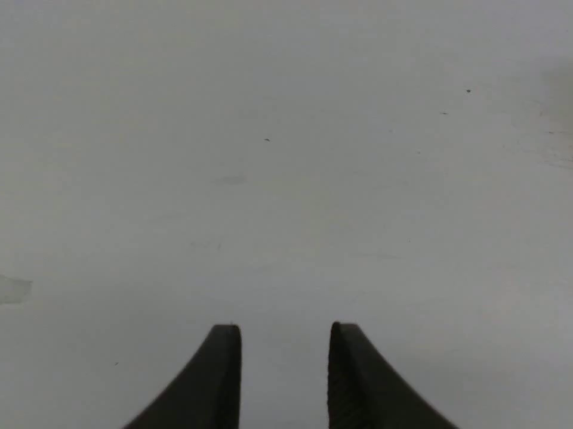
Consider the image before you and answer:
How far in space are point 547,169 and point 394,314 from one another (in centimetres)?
18.0

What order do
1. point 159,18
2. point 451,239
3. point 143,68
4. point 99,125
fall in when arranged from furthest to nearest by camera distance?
point 159,18 → point 143,68 → point 99,125 → point 451,239

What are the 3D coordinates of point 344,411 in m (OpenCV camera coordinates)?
(0.010, 0.036, 0.099)

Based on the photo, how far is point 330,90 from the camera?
1.372ft

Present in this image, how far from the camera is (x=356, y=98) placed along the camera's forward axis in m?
0.415

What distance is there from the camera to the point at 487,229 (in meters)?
0.320

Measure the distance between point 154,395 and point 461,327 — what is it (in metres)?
0.147

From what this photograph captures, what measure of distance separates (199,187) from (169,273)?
0.224ft

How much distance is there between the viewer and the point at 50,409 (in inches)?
8.27

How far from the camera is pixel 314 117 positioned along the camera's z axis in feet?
1.271

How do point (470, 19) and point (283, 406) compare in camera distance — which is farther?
point (470, 19)

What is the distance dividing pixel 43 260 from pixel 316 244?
0.141 m

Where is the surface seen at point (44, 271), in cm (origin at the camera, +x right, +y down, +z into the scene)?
(-11.8, 2.8, 26.0)

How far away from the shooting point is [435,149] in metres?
0.375

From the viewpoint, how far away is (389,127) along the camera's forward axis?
38.9cm

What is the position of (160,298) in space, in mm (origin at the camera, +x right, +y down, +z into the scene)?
(-61, 41, 256)

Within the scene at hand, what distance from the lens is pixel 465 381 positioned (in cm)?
24.3

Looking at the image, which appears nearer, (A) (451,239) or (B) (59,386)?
(B) (59,386)

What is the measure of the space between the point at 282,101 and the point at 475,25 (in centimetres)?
25.5

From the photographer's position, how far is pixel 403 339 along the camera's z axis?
255 mm

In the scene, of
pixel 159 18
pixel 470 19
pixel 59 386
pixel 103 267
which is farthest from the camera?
pixel 470 19

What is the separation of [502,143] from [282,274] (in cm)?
20.8

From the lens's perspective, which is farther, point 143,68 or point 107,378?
point 143,68
